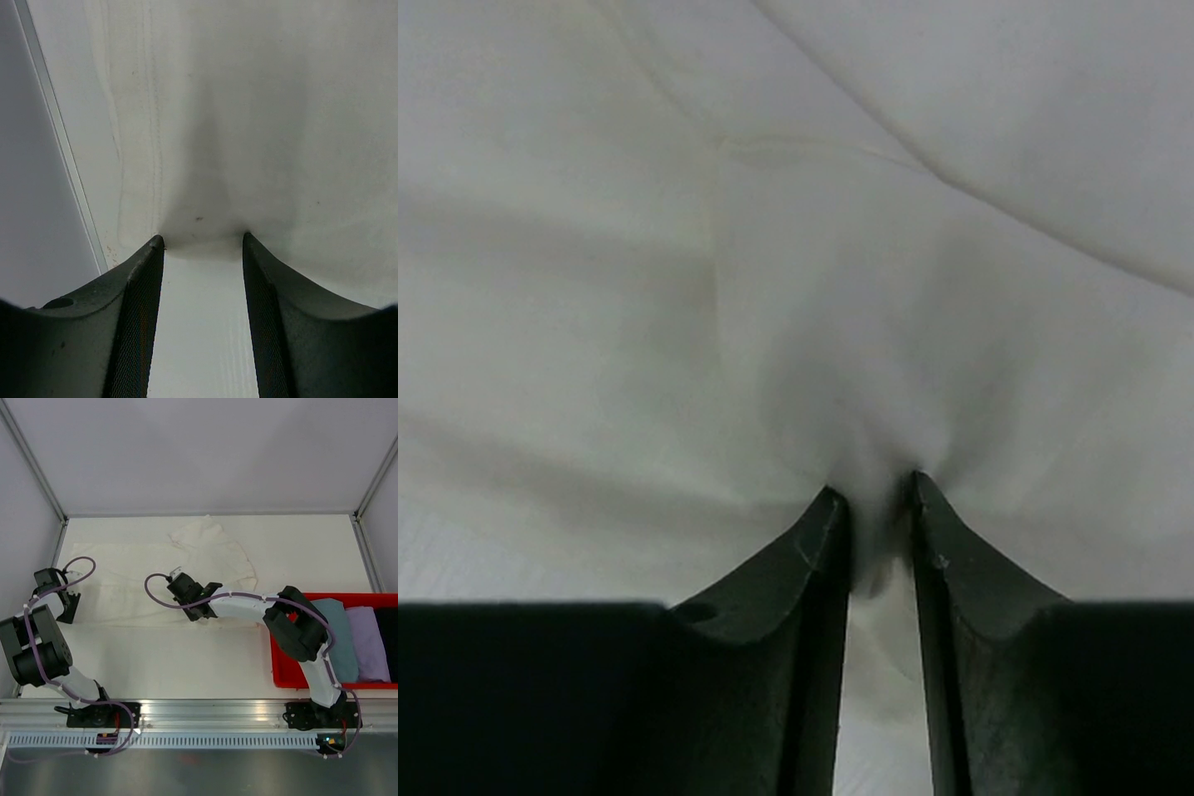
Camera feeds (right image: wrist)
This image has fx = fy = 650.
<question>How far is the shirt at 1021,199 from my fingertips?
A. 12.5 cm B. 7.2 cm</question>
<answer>B. 7.2 cm</answer>
